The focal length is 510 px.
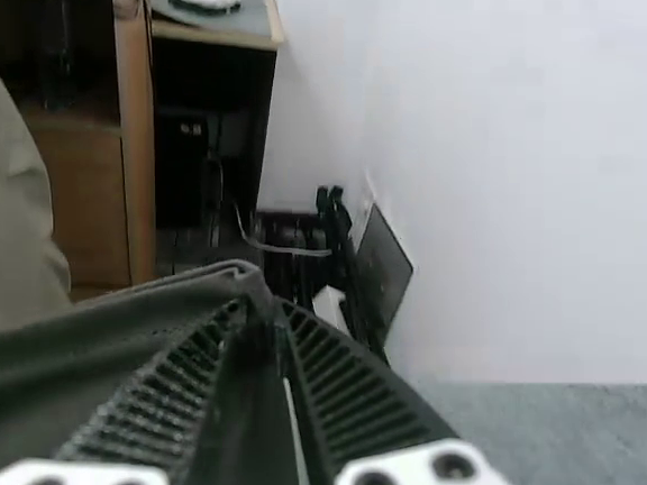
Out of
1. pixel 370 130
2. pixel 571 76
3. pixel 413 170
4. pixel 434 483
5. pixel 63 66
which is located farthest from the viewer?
pixel 370 130

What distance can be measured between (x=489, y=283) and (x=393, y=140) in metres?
0.415

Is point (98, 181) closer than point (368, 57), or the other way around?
point (98, 181)

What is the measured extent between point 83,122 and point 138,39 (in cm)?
15.7

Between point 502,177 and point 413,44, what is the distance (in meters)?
0.378

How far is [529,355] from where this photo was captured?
0.653m

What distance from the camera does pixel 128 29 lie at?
0.746 meters

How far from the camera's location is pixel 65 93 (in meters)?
0.806

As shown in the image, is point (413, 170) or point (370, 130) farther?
point (370, 130)

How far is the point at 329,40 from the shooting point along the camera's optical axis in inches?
45.29

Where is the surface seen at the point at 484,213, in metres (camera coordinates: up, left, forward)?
(0.041, -0.232, 0.746)

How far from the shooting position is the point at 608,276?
1.754 ft

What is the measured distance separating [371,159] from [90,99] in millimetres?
596

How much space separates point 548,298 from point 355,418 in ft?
1.948

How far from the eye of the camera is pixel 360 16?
1.115 m

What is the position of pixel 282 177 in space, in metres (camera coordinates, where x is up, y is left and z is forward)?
(0.170, 0.108, 1.334)

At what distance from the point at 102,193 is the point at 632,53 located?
75.8cm

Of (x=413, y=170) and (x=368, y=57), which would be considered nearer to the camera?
(x=413, y=170)

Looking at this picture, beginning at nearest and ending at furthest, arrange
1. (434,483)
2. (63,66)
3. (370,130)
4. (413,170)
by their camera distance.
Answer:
(434,483) → (63,66) → (413,170) → (370,130)

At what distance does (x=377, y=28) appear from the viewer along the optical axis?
3.668ft

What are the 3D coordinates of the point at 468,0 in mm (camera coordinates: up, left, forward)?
(365, -219, 774)

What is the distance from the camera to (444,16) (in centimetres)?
84.2

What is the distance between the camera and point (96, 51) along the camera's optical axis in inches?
32.30
